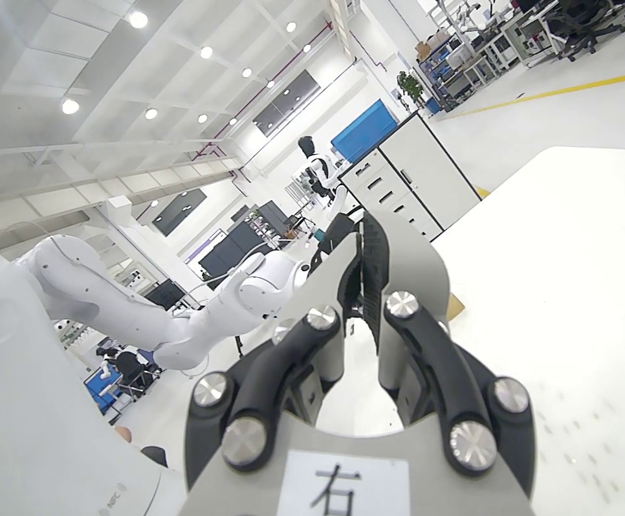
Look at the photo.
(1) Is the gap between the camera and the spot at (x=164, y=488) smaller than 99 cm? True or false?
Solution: true
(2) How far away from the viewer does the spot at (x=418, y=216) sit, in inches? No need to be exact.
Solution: 85 in
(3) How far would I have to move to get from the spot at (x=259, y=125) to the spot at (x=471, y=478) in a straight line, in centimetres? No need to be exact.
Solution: 667 cm
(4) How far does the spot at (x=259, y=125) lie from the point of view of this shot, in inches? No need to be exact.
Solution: 239 in
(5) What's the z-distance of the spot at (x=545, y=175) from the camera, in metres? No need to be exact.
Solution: 0.53 m
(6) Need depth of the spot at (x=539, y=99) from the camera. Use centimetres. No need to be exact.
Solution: 296 cm
